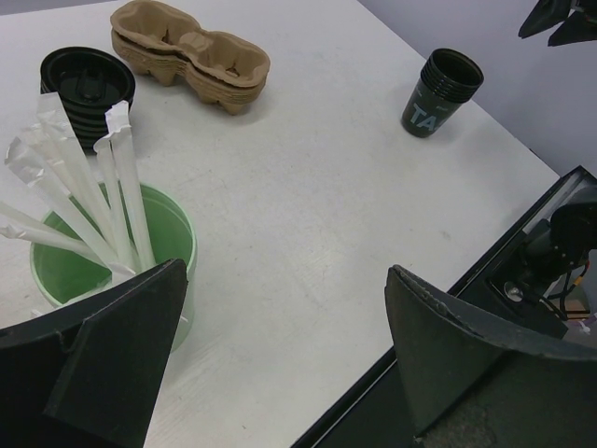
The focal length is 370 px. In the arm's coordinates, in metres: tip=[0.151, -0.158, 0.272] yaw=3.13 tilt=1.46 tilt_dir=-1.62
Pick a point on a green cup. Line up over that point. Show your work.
Green cup: at (65, 275)
Going straight down, the gripper lands at: (223, 380)
Error right in the picture ~ -0.133 m
Error up in the picture ~ 0.048 m
Picture right, in the arm's axes = (cos(yaw), sin(yaw)) = (cos(3.13), sin(3.13)) = (-1.000, 0.012)
Picture up, in the arm's axes = (-sin(yaw), cos(yaw)) = (-0.012, -1.000)
Move = error right * picture right + error up * picture up = -0.133 * (-1.000, 0.012) + 0.048 * (-0.012, -1.000) = (0.132, -0.050) m
New position = tip + move = (0.151, -0.158) + (0.132, -0.050) = (0.283, -0.208) m
Length of the move = sqrt(0.132**2 + (-0.050)**2) = 0.141 m
Lined up already (within 0.02 m)? 0.141 >= 0.02, so no
